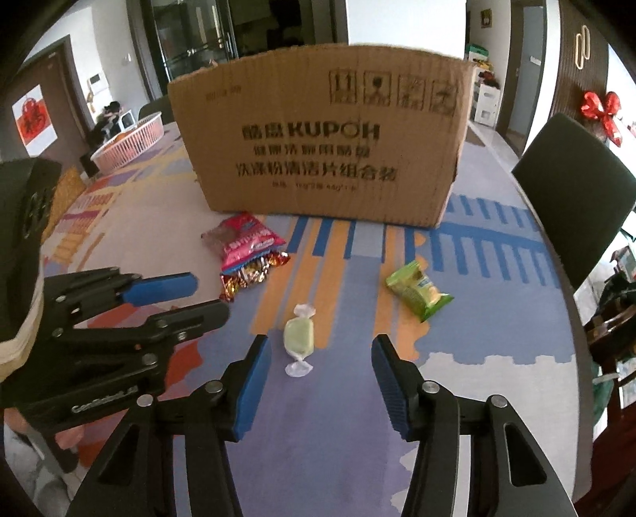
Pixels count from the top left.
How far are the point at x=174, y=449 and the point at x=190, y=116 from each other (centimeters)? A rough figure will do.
25 centimeters.

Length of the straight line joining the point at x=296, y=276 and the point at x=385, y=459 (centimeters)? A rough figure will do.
14 centimeters.

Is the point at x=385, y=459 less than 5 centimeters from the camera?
No.

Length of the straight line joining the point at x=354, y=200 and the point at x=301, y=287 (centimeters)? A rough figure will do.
8 centimeters.

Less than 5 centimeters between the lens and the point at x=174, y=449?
No.

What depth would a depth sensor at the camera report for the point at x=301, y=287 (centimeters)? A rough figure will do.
18 centimeters.

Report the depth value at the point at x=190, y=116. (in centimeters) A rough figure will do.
15 centimeters.

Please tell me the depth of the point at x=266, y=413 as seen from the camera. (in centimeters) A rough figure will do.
13 centimeters.

